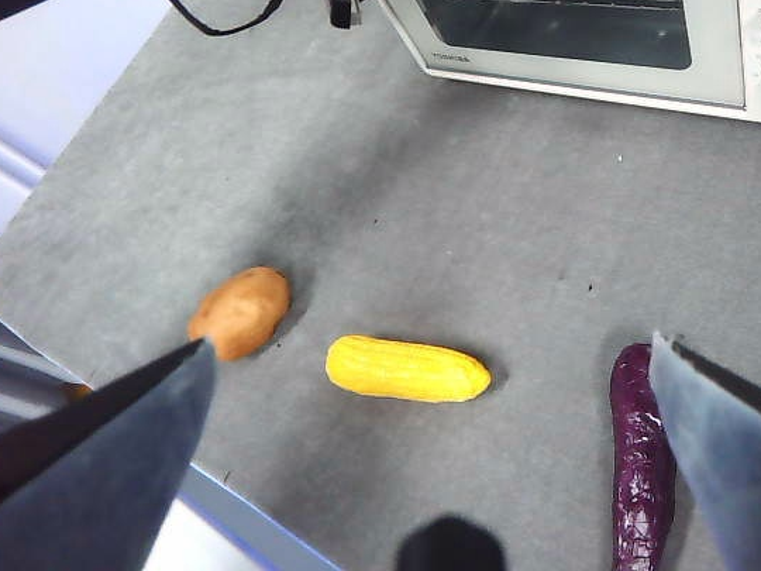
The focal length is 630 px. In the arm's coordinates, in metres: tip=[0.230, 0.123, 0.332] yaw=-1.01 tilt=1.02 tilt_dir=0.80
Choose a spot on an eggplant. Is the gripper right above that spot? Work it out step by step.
Eggplant: pixel (643, 460)
Spot straight below the gripper: (623, 559)
Gap right in the image ≈ 0.021 m
Gap up in the image ≈ 0.048 m
Image right, in the arm's axes = (cos(yaw), sin(yaw)) = (cos(-1.01), sin(-1.01)) = (0.532, -0.847)
Image up, in the arm's axes = (-sin(yaw), cos(yaw)) = (0.847, 0.532)
Move = gap right * image right + gap up * image up = 0.021 * (0.532, -0.847) + 0.048 * (0.847, 0.532) = (0.052, 0.008) m
Target = tip + move = (0.230, 0.123) + (0.052, 0.008) = (0.282, 0.131) m
Distance to move = sqrt(0.052^2 + 0.008^2) = 0.053 m
Lined up (within 0.02 m)? 0.053 >= 0.02, so no
